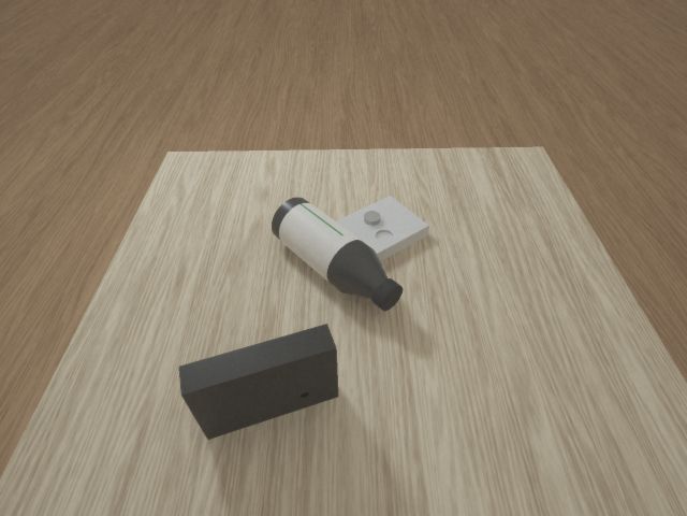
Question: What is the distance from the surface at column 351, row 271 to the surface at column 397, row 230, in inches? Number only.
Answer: 4.4

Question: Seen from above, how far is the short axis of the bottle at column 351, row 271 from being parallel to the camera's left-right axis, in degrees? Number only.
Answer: 41

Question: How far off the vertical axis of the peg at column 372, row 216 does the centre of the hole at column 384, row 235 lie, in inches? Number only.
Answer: 1.2

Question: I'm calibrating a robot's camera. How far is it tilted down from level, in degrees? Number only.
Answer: 46

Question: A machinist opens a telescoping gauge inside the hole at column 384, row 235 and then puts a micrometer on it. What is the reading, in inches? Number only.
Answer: 0.8

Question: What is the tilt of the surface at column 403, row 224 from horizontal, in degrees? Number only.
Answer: 0

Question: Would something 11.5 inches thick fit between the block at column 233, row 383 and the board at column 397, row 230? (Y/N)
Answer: N

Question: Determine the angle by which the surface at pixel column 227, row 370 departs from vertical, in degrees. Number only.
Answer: 90

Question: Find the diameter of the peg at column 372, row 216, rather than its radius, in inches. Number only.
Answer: 0.8

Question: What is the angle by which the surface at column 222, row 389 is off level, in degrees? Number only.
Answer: 90

